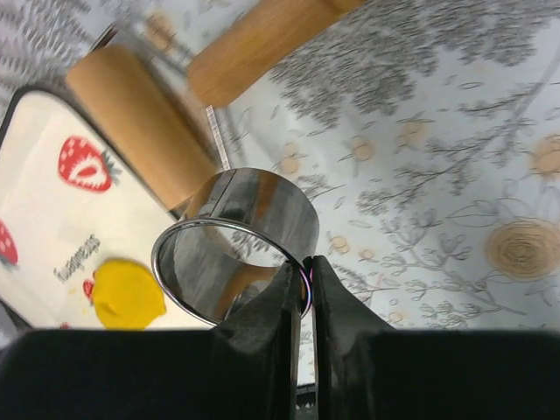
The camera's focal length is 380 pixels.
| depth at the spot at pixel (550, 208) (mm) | 181 |
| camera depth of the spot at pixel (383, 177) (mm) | 211 |
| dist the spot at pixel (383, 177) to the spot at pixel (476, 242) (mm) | 65 |
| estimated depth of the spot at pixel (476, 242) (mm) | 207 |
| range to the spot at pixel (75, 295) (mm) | 422 |
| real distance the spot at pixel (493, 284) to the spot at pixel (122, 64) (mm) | 250 |
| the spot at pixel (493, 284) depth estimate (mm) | 215 |
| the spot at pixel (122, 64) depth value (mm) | 220 |
